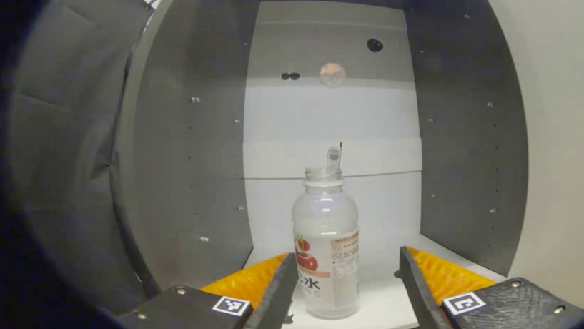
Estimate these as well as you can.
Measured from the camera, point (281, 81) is 48.2 centimeters away.
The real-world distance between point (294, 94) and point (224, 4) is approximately 26.9 centimeters.
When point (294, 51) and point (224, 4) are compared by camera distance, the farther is point (294, 51).
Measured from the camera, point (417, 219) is 46.9 centimeters away.
